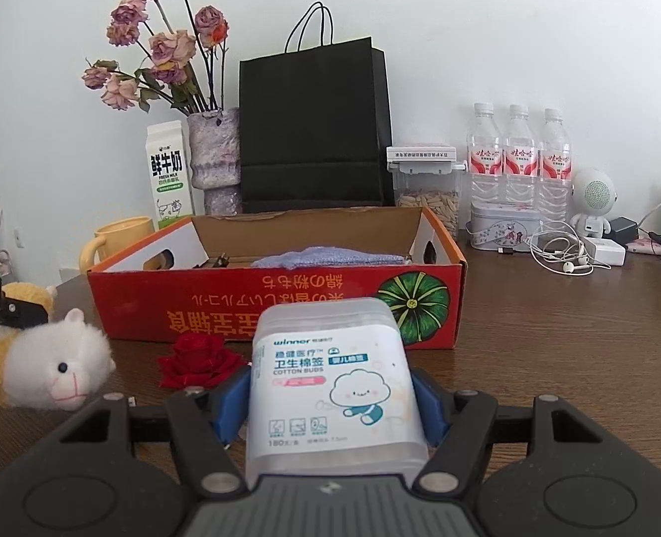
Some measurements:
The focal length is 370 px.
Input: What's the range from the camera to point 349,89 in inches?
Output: 20.8 in
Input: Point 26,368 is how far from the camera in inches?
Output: 6.4 in
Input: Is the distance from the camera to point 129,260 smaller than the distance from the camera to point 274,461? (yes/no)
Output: no
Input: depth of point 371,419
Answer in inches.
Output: 3.8 in
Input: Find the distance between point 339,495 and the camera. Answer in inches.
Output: 2.0 in
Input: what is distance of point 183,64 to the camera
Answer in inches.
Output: 20.8 in
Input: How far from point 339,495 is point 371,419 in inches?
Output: 1.9 in
